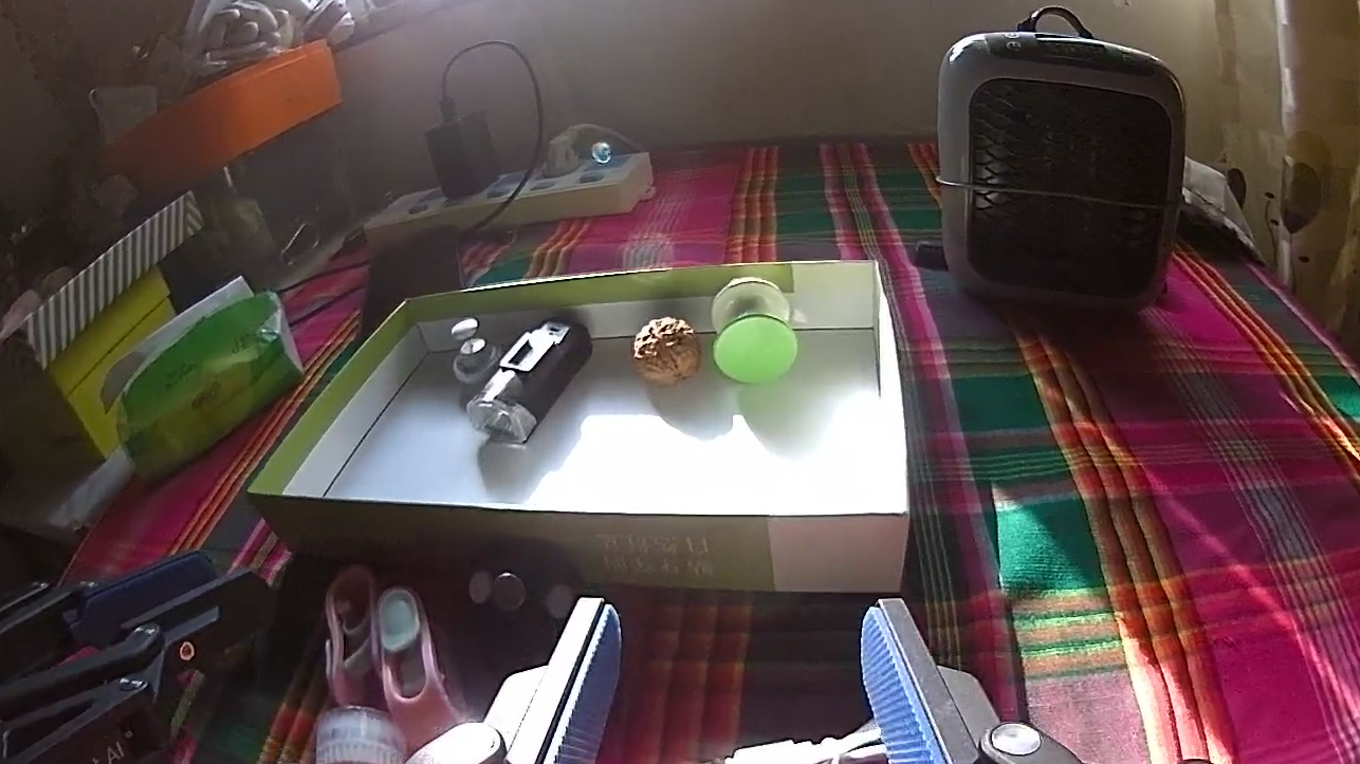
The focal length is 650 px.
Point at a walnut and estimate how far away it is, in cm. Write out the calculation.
Pixel: (665, 351)
Opposite edges: (632, 351), (700, 351)
Apparent size = 700 - 632 = 68 px
Physical size: about 2.8 cm
Distance = focal length * physical size / apparent size = 650 * 2.8 / 68 = 26.8 cm
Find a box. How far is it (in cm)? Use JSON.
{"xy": [706, 480], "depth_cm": 22.6}
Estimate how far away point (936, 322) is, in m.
0.286
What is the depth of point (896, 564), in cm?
17.3
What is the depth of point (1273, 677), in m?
0.135
